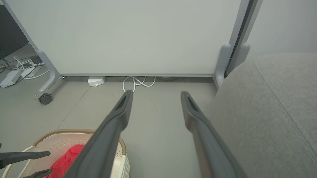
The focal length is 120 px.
In this image, the white partition panel at [124, 37] is behind the spot at pixel [264, 103] by roughly 346 mm.
The z-distance from the camera to the spot at pixel [43, 16] is 495 mm.
Looking through the camera, the spot at pixel [147, 125] is about 522 mm away.
Looking through the camera, the spot at pixel [278, 148] is about 143 mm away.
